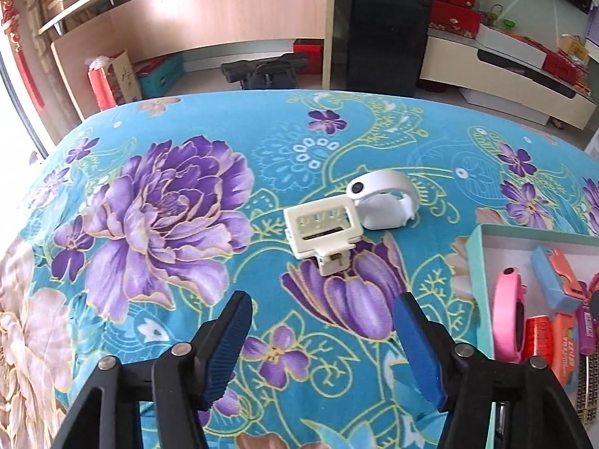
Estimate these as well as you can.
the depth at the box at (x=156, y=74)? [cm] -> around 109.3 cm
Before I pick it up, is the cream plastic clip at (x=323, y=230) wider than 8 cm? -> no
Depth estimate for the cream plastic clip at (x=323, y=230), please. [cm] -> around 19.0 cm
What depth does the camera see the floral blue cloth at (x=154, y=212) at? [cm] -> around 22.0 cm
